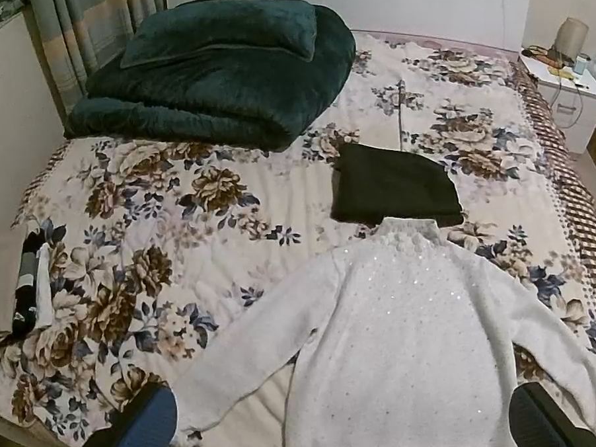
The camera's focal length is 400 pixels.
Q1. If this photo were rotated a quarter turn clockwise, which part would the sweater at pixel x=402, y=326 end up in, bottom or top?
A1. Bottom.

Q2. If the camera pans right, does the sweater at pixel x=402, y=326 leave the frame earlier or later than whatever is at the centre right now?
A2. Later.

